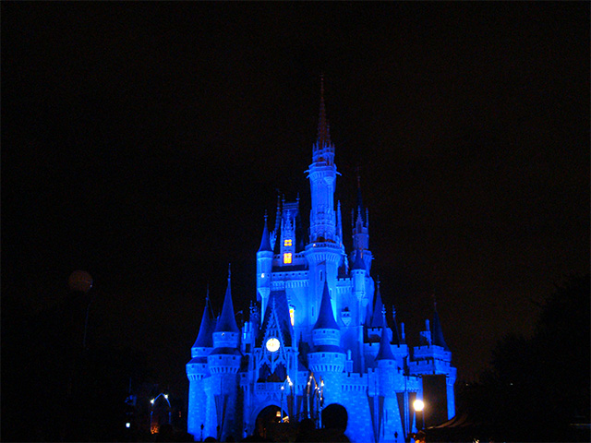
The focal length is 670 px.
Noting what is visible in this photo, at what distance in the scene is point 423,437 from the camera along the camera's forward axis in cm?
3941

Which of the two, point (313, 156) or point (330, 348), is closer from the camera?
point (330, 348)

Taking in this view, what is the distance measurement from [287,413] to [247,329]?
1091 cm

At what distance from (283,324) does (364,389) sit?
10.1 metres

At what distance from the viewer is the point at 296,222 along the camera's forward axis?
77938 millimetres

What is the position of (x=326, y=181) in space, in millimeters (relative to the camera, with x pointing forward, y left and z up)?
(74812, -3473, 4510)

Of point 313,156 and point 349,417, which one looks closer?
point 349,417

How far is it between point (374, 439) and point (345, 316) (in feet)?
42.4

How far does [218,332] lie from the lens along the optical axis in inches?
2576

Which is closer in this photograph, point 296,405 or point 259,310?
point 296,405

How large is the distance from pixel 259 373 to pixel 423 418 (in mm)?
16069

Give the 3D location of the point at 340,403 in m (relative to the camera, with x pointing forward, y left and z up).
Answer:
(61.53, -4.14, -16.84)

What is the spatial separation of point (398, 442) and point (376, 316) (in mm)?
13173

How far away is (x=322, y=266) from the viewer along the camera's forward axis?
70.2m

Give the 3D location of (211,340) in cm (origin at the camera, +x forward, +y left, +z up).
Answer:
(6812, 854, -1213)

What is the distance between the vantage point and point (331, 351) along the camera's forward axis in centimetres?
6219

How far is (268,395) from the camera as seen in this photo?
6219cm

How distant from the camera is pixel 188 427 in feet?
208

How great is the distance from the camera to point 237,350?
6494 cm

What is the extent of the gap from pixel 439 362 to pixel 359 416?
11.5m

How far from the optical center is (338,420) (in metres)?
62.9
